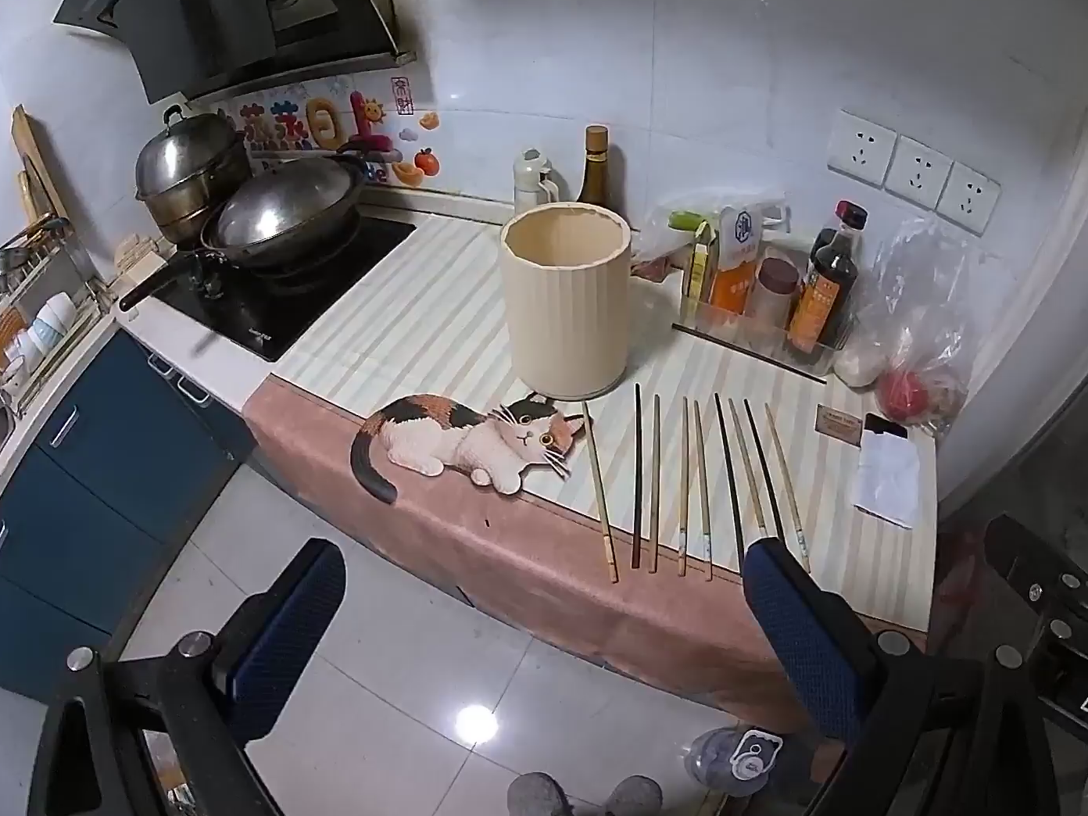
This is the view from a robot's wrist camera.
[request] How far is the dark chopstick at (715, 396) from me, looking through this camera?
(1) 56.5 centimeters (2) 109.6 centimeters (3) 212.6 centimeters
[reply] (1)
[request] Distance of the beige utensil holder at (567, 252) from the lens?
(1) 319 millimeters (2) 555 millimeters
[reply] (2)
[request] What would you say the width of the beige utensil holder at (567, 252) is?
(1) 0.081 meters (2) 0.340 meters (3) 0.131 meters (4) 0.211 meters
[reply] (3)
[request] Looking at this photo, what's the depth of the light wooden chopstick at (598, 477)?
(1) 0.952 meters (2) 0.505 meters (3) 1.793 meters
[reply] (2)
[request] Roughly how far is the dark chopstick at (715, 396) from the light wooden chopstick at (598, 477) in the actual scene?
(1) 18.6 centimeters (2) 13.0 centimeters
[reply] (1)
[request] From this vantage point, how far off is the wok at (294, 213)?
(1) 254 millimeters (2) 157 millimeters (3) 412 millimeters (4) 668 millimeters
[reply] (4)
